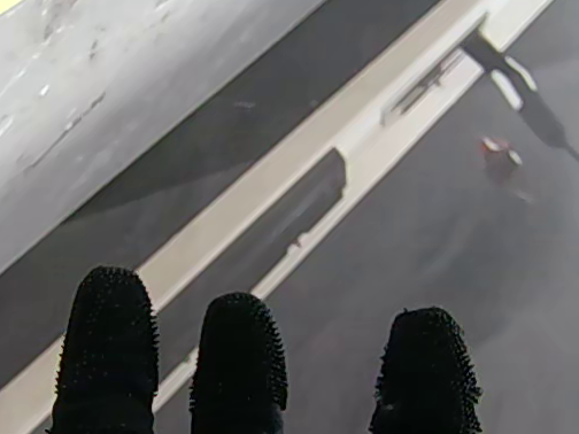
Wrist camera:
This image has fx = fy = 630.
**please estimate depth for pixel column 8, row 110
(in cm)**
It's roughly 31.2 centimetres from the lens.

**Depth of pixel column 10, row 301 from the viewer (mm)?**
Pixel column 10, row 301 sits about 485 millimetres away.

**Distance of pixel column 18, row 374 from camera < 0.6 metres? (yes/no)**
Yes.

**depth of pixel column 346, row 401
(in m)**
Maybe 0.592 metres.

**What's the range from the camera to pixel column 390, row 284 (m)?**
About 0.658 metres from the camera.

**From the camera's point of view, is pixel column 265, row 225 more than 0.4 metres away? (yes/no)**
Yes.

